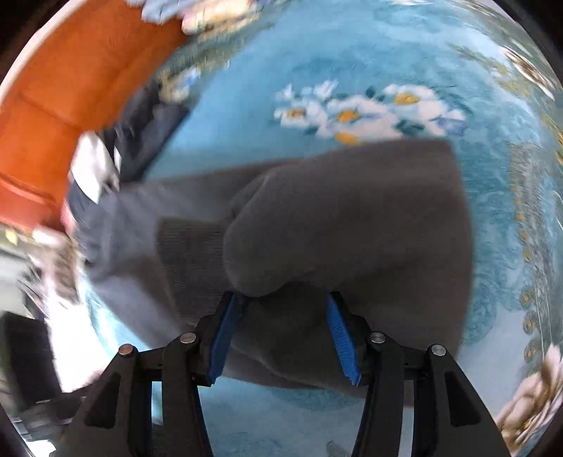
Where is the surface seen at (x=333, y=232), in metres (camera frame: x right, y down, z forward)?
(0.032, -0.006, 0.132)

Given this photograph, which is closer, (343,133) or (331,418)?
(331,418)

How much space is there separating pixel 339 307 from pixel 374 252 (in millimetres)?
48

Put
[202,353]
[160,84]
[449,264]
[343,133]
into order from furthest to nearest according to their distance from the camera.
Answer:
[160,84], [343,133], [449,264], [202,353]

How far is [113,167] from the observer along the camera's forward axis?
360 millimetres

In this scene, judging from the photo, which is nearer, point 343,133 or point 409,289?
point 409,289

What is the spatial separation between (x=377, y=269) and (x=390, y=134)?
0.446ft

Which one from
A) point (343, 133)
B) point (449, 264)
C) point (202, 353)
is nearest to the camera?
point (202, 353)

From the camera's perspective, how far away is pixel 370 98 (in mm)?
189

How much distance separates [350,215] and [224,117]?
0.254m

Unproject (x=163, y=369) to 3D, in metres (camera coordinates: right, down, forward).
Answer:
(-0.040, 0.044, 0.057)

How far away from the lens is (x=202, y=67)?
38.0cm

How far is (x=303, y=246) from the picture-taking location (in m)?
0.137

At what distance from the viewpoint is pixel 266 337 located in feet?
0.464

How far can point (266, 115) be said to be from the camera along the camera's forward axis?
240mm

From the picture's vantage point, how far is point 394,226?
0.125 meters

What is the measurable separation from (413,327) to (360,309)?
0.044 m

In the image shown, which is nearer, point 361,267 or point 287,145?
point 361,267

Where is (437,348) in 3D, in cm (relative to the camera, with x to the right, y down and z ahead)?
(6.3, 4.3, 6.2)

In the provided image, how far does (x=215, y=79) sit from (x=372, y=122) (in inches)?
13.07

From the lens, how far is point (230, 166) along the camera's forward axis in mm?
238

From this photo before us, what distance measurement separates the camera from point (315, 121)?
0.210 meters

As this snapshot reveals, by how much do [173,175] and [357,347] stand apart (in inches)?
12.34
